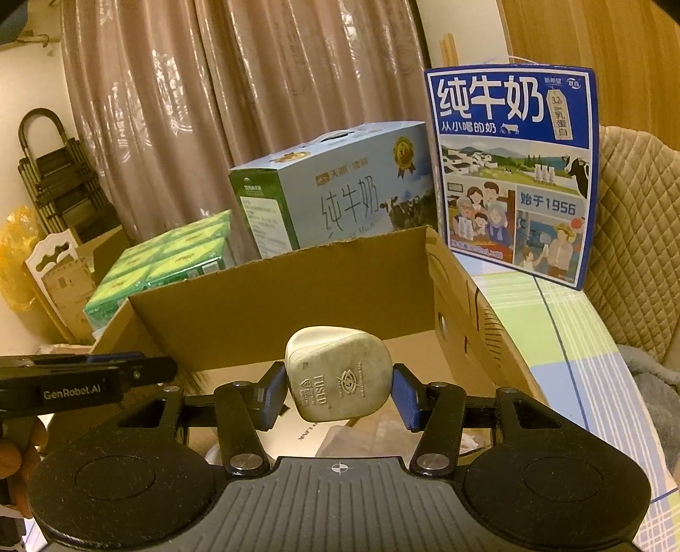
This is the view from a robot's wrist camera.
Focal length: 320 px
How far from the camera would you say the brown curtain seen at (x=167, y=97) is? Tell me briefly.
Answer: 112.5 cm or so.
